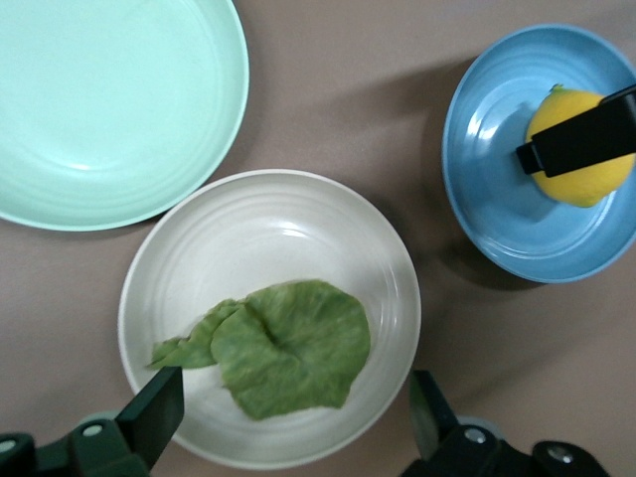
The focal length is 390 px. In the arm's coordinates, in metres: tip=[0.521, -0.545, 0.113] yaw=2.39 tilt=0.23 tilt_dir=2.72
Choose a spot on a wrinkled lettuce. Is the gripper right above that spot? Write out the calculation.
Wrinkled lettuce: at (283, 348)
Spot straight below the gripper: (274, 334)
Gap right in the image ~ 0.006 m
Gap up in the image ~ -0.009 m
Image right, in the arm's axes = (cos(yaw), sin(yaw)) = (cos(2.39), sin(2.39)) = (-0.731, 0.683)
Image up, in the arm's axes = (-sin(yaw), cos(yaw)) = (-0.683, -0.731)
Move = gap right * image right + gap up * image up = 0.006 * (-0.731, 0.683) + (-0.009) * (-0.683, -0.731) = (0.002, 0.011) m
Target = tip + move = (0.521, -0.545) + (0.002, 0.011) = (0.523, -0.534) m
Distance to move = sqrt(0.002**2 + 0.011**2) = 0.011 m
Lined up (within 0.02 m)? 0.011 < 0.02, so yes
